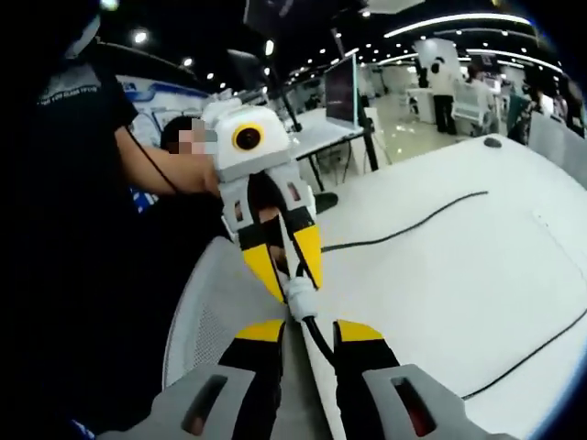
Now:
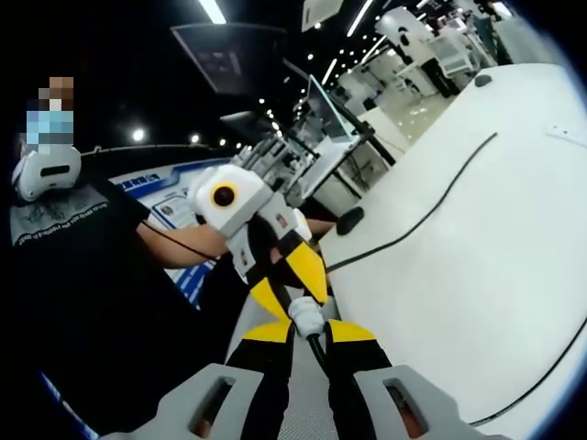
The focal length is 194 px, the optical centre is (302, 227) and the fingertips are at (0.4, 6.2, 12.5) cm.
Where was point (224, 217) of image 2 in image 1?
[234, 160]
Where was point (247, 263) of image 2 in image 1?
[241, 219]
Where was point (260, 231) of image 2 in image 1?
[264, 191]
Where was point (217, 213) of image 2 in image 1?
[231, 153]
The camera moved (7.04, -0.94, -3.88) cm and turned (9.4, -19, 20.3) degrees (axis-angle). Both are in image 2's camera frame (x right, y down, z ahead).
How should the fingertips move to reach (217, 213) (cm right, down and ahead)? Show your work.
Match in image 1: (231, 153)
Lens distortion: small
Corrected for the turn = (231, 153) rotated by (-9.4, 19, -20.3) degrees = (285, 206)
Shift in x = 285 - 217 = 68 px
Pixels from centre = 285 - 302 = -17 px
Depth = (focal length * move right - pixels from centre * move ahead) / shift = (194 * 7.04 - (-17) * (-3.88)) / 68 = (1365.76 - 65.96) / 68 = 1299.8 / 68 = 19.1 cm
Right of the camera: about -8.9 cm
Down from the camera: about -1.6 cm
Offset = (right, down, depth) - fingertips = (-8.9, -1.6, 19.1) - (0.4, 6.2, 12.5) = (-9.3, -7.8, 6.6) cm
Between the fingers? no
